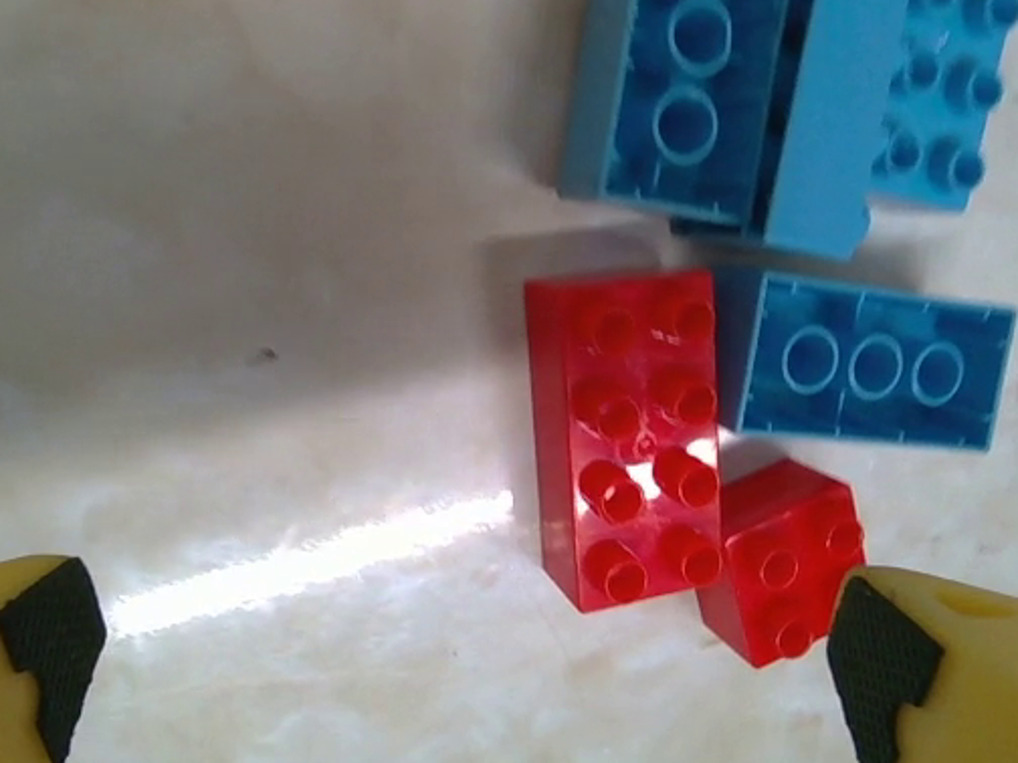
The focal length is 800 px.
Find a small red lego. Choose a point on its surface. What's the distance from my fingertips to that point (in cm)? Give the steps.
Where the fingertips would meet: pixel (462, 601), depth ≈ 9.4 cm
Small red lego: pixel (784, 558), depth ≈ 16.2 cm
Ahead = object depth - fingertip depth = 16.2 - 9.4 = 6.8 cm
Right of the fingertips ≈ 6.7 cm
Down from the fingertips ≈ 1.6 cm
Distance = √(ahead² + right² + down²) = √(6.8² + 6.7² + 1.6²) = 9.7 cm
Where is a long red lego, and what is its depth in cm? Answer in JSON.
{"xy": [621, 439], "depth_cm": 14.7}
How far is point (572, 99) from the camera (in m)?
0.154
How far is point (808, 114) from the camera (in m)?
0.138
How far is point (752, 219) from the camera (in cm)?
14.5
